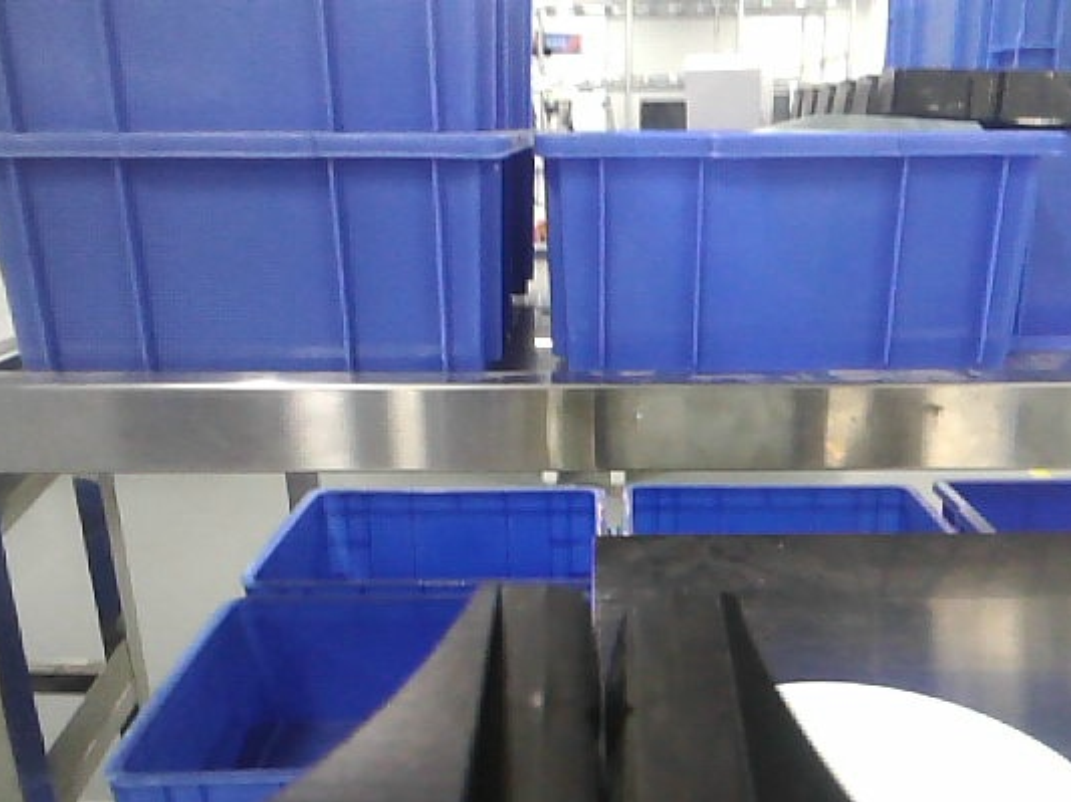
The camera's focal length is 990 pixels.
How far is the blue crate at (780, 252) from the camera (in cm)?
67.2
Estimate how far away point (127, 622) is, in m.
1.510
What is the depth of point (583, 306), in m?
0.690
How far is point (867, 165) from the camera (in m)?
0.662
